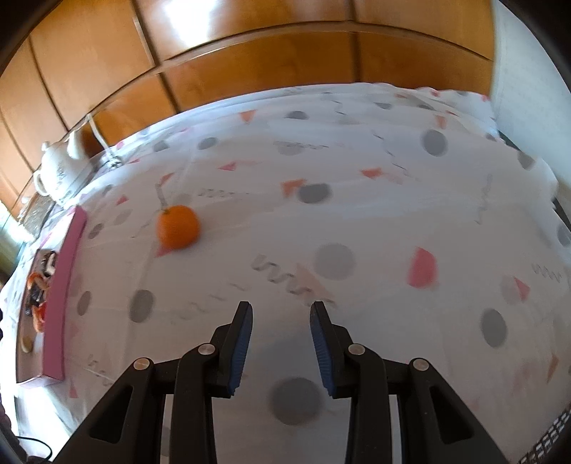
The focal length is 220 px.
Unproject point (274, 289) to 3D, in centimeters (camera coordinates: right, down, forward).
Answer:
(-0.4, 2.8, 15.0)

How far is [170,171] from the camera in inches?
10.91

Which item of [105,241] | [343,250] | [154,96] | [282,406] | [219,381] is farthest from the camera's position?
[154,96]

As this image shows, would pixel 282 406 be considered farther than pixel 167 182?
No

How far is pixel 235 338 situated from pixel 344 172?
18.9 centimetres

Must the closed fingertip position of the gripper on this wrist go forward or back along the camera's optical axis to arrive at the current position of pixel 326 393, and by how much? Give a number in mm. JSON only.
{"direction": "back", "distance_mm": 26}

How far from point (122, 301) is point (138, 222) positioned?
0.345 feet

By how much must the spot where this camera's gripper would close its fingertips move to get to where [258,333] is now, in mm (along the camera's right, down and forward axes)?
(-15, 17, 3)

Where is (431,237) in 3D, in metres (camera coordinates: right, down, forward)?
(0.122, -0.010, 0.147)

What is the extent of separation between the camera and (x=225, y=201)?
21.4 cm

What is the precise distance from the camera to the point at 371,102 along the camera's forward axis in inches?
9.76

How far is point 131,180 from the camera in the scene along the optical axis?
0.964 feet

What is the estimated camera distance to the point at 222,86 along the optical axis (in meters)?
0.341

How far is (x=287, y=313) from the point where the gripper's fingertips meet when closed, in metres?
0.011

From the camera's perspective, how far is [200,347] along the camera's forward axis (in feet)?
0.251

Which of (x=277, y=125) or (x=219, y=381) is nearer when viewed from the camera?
(x=219, y=381)

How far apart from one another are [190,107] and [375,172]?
409 millimetres

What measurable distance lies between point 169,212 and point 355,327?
169 millimetres

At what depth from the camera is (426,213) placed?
0.527ft

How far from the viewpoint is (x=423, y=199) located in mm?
169

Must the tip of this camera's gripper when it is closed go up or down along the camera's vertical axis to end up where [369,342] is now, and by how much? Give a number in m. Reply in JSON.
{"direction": "down", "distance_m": 0.020}

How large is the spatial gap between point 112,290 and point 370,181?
27.9cm

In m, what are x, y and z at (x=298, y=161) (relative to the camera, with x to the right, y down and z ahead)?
(0.021, -0.098, 0.232)

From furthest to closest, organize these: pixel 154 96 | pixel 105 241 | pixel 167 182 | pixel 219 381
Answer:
pixel 154 96, pixel 167 182, pixel 105 241, pixel 219 381

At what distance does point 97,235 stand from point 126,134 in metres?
0.345

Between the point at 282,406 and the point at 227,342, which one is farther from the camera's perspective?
the point at 282,406

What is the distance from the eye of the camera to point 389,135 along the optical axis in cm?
20.1
